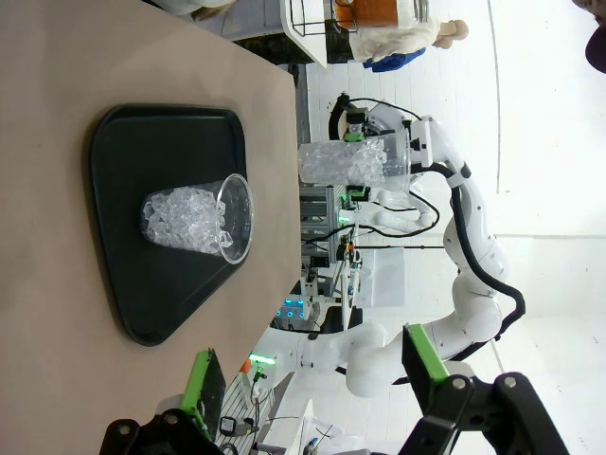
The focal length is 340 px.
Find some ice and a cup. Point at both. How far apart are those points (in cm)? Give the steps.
Ice: pixel (182, 215), depth ≈ 32.0 cm
Cup: pixel (206, 218), depth ≈ 32.0 cm
Gap in the image plane ≈ 2.6 cm
Depth gap = 32.0 - 32.0 = 0.0 cm
Total distance = √(gap in the image plane² + depth gap²) = √(2.6² + 0.0²) = 2.6 cm
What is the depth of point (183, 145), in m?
0.409
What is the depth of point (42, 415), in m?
0.207
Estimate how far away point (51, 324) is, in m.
0.232
